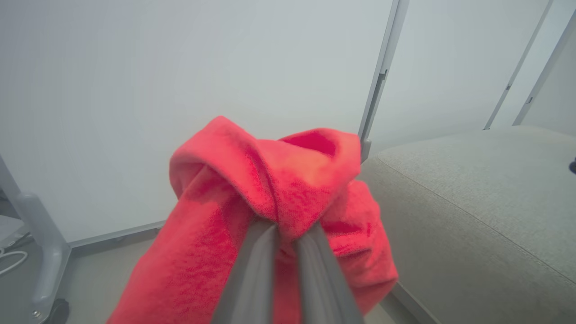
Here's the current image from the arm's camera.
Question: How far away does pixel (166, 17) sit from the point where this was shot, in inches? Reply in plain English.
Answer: Depth: 16.3 inches.

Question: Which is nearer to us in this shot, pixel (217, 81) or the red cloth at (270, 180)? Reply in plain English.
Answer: The red cloth at (270, 180), I think.

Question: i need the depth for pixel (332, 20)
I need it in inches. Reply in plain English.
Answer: Pixel (332, 20) sits about 22.9 inches away.

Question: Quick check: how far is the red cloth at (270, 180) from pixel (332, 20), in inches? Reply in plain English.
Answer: I'd say 26.1 inches.

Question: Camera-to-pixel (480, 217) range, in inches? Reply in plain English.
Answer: It's roughly 14.3 inches from the lens.

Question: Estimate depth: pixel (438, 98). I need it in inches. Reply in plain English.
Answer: The depth is 38.7 inches.

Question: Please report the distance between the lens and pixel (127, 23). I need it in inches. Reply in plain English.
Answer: Approximately 15.3 inches.

